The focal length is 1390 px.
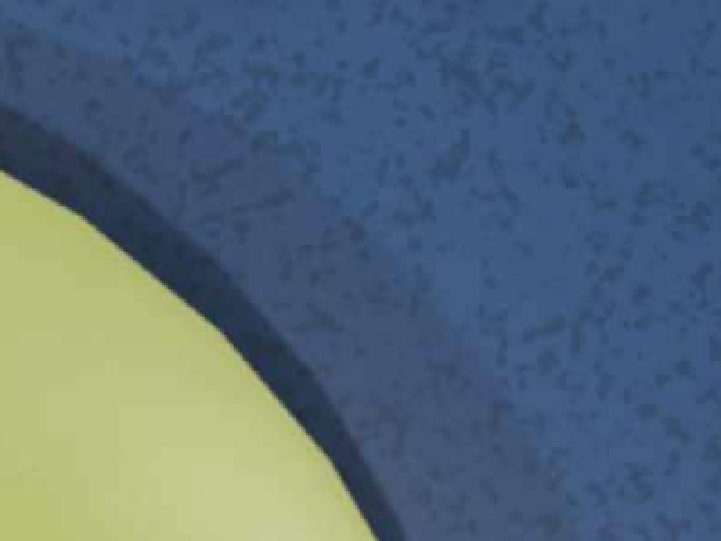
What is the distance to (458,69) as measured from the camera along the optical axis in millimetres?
200

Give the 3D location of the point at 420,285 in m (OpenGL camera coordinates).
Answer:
(0.009, -0.002, -0.202)

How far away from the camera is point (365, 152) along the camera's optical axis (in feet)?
0.651

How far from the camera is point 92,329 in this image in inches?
7.11

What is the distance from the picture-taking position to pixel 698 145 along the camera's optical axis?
0.678ft

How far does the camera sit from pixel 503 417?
20.6 cm

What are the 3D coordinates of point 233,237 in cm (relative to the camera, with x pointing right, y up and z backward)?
(-1.8, 0.5, -19.7)

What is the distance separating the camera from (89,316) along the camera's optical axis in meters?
0.180

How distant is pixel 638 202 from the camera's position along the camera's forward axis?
206mm

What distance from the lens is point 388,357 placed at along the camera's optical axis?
202 millimetres

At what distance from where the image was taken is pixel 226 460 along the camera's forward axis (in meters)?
0.185
